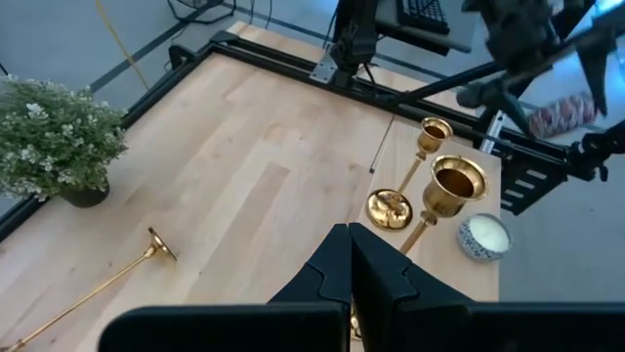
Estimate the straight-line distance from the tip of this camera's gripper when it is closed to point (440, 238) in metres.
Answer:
0.363

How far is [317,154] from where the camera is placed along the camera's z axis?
27.09 inches

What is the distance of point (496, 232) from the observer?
1.375 feet

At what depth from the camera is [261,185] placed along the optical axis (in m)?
0.619

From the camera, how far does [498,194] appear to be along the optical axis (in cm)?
49.3

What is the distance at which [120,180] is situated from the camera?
57.9 centimetres

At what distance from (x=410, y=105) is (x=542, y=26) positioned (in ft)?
1.564

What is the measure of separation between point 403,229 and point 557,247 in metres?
1.667

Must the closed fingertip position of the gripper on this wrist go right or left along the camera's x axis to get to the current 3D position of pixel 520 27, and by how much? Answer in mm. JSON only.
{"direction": "right", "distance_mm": 210}

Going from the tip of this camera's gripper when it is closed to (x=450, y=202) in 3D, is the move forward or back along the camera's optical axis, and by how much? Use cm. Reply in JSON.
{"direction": "forward", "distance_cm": 6.6}

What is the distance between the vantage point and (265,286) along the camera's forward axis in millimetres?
503

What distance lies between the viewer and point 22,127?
0.384 m

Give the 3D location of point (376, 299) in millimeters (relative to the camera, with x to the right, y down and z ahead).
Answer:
(14, 27, 70)

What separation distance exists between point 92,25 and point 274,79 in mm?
2268

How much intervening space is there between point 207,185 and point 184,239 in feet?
0.377

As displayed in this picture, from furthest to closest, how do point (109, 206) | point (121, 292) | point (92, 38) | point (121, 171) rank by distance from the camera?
1. point (92, 38)
2. point (121, 171)
3. point (109, 206)
4. point (121, 292)

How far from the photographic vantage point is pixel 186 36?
2360 mm

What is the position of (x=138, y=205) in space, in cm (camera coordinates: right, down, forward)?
(-31.3, 4.7, 55.5)

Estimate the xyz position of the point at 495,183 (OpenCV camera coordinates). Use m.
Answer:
(0.291, 0.007, 0.507)

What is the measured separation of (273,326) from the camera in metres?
0.036

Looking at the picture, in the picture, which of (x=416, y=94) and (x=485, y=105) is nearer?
(x=485, y=105)

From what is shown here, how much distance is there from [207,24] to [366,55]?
2.196m

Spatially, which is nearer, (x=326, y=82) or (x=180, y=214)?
(x=180, y=214)

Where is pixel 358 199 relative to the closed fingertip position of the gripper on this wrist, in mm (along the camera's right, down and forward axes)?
(77, 22, 521)

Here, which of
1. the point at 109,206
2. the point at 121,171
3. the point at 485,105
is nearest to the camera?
the point at 485,105

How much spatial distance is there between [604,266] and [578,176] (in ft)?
4.218

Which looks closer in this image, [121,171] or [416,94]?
[121,171]
